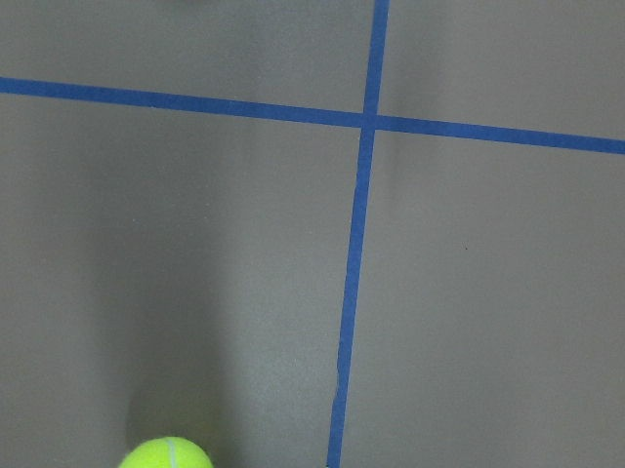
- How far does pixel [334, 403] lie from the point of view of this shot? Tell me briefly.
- Maybe 34.1cm.
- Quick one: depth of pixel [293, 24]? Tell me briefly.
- Approximately 30.7cm.
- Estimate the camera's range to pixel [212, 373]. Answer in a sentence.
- It's roughly 33.2cm from the lens.
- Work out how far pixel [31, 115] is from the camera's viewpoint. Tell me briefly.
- Estimated at 30.2cm.
